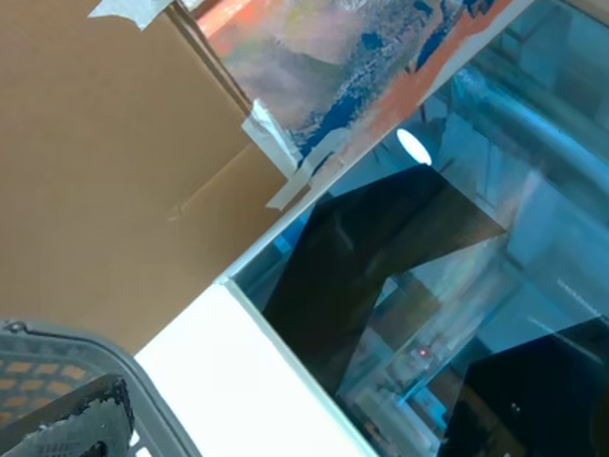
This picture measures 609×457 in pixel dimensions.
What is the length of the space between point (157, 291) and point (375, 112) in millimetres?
493

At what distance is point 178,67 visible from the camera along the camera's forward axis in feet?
1.851

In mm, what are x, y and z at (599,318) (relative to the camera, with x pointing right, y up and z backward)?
(520, -160, -799)

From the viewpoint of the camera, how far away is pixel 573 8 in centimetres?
99.0

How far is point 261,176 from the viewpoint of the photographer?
80.6 centimetres

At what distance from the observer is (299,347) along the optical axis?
88.4 centimetres

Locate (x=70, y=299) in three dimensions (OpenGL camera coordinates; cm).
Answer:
(-32.4, -10.0, -71.5)

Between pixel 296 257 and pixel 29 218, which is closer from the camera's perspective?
pixel 29 218

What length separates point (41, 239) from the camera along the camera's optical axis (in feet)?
2.004

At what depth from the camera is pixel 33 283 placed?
64.9 centimetres

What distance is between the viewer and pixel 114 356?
2.007ft

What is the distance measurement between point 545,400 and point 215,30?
0.731m

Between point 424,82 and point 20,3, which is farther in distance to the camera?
point 424,82

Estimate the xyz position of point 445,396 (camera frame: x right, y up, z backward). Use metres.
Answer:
(0.236, -0.281, -0.786)

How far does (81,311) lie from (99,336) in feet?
0.530

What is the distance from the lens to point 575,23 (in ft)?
3.295

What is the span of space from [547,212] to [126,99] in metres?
0.758

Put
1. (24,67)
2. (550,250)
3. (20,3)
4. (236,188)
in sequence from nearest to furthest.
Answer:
(20,3)
(24,67)
(236,188)
(550,250)

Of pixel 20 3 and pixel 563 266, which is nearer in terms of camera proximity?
pixel 20 3

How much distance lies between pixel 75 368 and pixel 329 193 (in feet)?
1.859

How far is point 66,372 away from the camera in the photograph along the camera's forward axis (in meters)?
0.587

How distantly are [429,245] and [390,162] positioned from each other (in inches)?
8.15

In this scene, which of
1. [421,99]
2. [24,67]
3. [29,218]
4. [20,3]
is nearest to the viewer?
[20,3]
